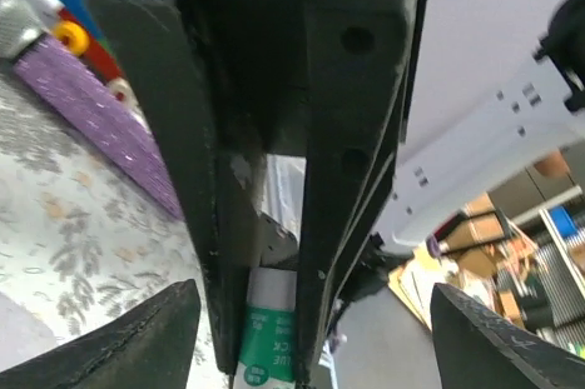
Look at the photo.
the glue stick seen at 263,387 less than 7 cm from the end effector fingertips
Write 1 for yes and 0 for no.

1

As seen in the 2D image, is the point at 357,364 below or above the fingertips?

below

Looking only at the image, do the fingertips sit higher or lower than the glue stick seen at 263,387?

higher

